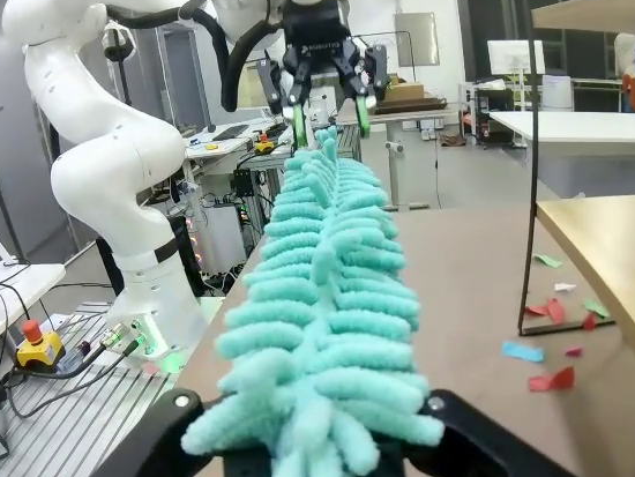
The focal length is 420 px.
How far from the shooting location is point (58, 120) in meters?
0.57

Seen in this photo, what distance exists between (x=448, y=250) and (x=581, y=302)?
23.7 centimetres

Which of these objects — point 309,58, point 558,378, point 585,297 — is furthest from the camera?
point 585,297

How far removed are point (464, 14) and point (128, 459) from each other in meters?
6.06

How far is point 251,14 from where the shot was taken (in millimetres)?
474

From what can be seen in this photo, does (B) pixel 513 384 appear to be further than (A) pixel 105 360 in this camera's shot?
No

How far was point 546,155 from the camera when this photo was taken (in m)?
1.35

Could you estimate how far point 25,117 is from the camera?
2.71 m

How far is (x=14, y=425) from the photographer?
0.54 m

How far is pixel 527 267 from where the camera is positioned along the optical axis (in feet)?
1.30

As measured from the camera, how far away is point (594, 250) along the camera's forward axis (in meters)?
0.27

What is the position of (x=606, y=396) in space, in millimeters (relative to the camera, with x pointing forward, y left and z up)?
(317, -284, -156)

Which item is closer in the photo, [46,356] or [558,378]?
[558,378]

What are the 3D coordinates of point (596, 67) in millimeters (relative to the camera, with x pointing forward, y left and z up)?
(4869, -4203, 2535)

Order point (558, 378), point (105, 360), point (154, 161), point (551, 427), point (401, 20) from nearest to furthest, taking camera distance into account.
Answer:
point (551, 427) < point (558, 378) < point (154, 161) < point (105, 360) < point (401, 20)

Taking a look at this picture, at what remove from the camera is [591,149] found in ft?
4.15

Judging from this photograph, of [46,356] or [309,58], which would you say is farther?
[46,356]

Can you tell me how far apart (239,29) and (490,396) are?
1.772ft

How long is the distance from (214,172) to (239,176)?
24.6 centimetres

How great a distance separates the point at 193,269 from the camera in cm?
218.8

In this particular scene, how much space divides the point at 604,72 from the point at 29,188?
733.4 cm

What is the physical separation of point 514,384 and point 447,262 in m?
0.26

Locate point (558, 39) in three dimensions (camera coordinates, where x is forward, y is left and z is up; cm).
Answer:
(479.3, -348.2, 283.2)
